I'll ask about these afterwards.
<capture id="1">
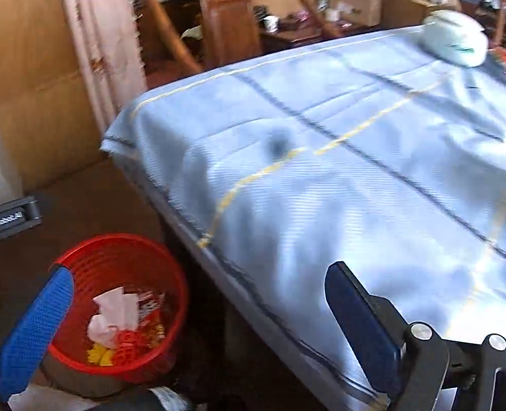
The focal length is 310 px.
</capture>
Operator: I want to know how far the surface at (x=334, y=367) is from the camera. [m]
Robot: 0.143 meters
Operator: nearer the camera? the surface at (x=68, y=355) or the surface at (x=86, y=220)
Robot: The surface at (x=68, y=355)
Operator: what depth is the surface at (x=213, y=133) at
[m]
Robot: 0.249 meters
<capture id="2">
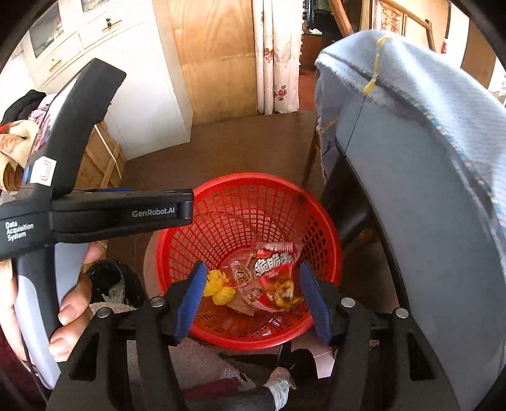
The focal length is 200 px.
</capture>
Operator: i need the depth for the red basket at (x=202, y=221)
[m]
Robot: 0.283 meters
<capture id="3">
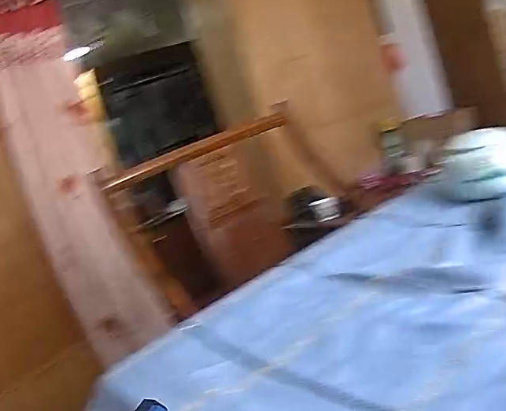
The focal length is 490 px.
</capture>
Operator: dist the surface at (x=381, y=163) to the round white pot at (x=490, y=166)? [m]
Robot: 2.137 meters
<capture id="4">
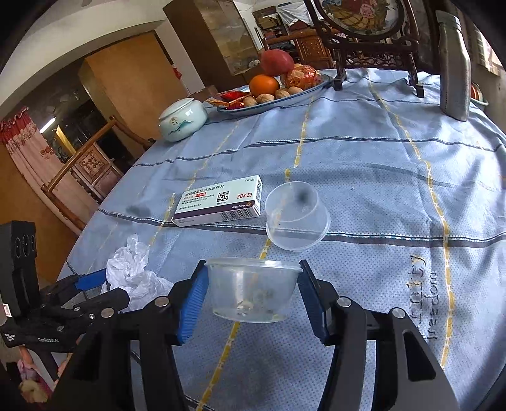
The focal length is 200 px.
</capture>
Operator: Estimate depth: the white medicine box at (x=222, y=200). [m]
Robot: 0.202 meters
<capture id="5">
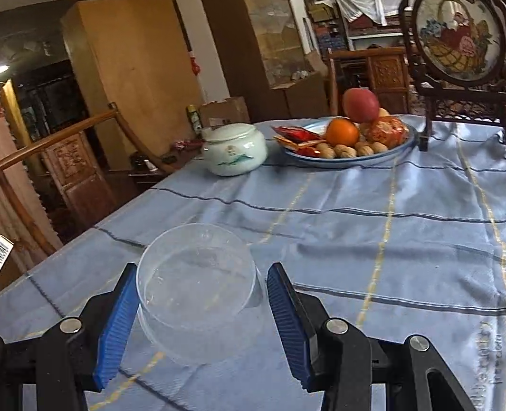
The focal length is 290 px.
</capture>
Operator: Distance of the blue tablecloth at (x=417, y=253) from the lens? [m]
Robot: 0.294 meters
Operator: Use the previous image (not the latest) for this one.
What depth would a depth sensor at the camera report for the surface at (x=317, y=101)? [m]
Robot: 0.322 meters
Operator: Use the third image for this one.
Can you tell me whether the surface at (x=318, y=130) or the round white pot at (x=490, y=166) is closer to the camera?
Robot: The round white pot at (x=490, y=166)
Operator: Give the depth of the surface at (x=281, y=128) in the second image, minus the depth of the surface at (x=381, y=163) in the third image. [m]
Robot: -1.454 meters
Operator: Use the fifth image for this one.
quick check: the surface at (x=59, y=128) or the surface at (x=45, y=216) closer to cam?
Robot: The surface at (x=45, y=216)
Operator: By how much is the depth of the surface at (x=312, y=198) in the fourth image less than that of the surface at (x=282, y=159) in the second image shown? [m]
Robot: 0.902 meters
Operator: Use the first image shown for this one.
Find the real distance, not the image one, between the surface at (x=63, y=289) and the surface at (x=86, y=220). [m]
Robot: 1.269 meters
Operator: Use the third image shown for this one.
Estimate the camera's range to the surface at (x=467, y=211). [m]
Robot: 0.618 meters
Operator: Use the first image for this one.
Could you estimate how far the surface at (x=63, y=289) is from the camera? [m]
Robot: 0.093 meters
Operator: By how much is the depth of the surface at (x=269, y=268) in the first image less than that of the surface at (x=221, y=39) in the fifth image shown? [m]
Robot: 2.134 meters
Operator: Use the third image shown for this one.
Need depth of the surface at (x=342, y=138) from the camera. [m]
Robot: 2.558 meters
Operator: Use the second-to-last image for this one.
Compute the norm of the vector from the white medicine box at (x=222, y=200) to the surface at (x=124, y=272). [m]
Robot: 0.141 meters
